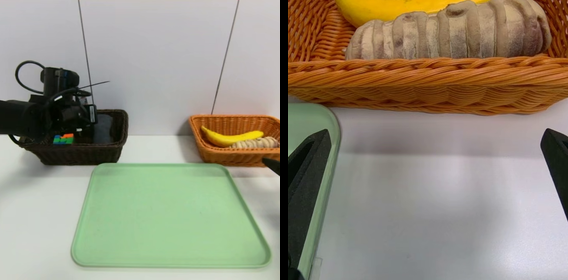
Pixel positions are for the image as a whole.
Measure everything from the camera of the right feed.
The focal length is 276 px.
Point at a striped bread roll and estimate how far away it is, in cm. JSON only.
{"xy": [451, 31], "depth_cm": 18.3}
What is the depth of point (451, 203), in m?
0.212
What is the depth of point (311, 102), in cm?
25.2
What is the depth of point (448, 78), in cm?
15.4
